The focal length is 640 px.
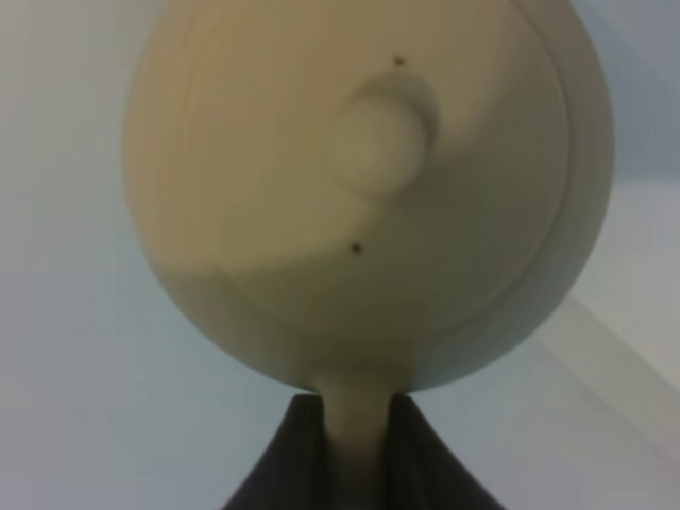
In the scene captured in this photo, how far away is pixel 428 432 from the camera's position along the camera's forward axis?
0.10 m

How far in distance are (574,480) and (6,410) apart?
26.9 cm

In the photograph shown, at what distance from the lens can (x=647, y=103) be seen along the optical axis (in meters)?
0.23

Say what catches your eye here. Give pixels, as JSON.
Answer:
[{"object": "teapot", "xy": [367, 191]}]

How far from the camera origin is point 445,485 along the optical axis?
3.47 inches

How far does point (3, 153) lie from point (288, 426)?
0.732ft

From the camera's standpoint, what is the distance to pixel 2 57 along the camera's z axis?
264 millimetres

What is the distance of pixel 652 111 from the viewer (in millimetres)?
229

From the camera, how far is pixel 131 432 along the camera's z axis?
0.966ft

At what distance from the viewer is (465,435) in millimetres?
314

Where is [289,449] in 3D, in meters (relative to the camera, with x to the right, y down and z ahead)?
(-0.009, 0.029, 0.098)

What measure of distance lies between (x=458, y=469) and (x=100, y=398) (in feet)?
0.78

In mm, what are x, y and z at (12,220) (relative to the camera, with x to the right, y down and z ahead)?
(-143, -17, 278)

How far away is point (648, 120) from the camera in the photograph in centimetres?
23.1
